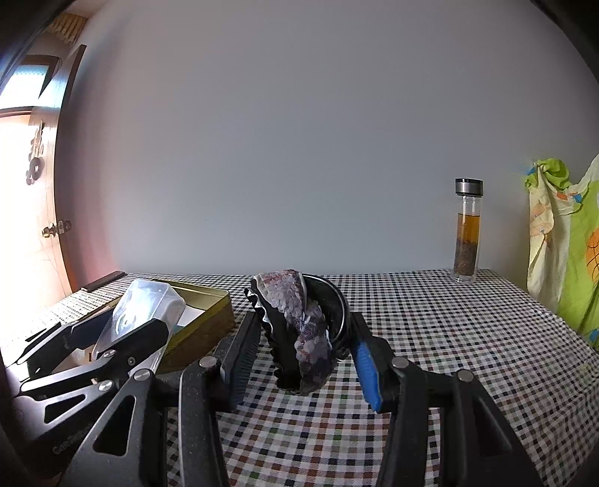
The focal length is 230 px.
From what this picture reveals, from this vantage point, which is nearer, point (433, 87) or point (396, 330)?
point (396, 330)

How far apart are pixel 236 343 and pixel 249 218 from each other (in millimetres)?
449

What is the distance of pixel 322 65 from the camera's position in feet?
1.25

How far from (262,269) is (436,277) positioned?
39.6 cm

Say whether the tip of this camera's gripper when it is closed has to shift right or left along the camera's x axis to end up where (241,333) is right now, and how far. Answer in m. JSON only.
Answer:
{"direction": "left", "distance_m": 0.028}

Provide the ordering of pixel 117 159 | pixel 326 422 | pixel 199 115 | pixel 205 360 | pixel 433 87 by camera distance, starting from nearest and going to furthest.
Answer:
pixel 205 360
pixel 326 422
pixel 433 87
pixel 199 115
pixel 117 159

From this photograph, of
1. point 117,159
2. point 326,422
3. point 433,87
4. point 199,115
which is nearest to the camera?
point 326,422

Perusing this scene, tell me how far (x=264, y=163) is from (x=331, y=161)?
0.470 ft

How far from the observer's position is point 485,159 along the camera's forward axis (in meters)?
0.38

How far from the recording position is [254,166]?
1.553ft

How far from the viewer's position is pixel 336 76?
0.39m

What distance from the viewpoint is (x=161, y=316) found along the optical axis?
0.12 meters

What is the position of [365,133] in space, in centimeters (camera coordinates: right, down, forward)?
(13.1, -25.9, 41.8)

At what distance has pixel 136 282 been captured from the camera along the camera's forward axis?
0.14m

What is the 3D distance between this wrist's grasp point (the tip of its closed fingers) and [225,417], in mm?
136

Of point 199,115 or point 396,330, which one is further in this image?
point 199,115

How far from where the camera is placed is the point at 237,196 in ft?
1.64

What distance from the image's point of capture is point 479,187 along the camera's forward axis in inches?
13.29

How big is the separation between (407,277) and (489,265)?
0.25 m

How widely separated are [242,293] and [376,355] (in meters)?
0.39

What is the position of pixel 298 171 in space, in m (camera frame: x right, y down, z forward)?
(-0.008, -0.182, 0.463)

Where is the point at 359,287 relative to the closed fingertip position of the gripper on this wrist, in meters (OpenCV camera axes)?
(0.108, 0.020, 0.300)

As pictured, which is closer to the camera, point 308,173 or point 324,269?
point 308,173

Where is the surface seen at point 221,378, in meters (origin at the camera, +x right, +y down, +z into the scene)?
(-0.029, 0.043, 0.070)

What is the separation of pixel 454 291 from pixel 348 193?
0.29 metres

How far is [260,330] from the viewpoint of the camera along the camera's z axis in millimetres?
112

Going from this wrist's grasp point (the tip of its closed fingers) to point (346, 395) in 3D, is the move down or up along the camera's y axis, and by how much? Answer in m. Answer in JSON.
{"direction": "down", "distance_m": 0.096}
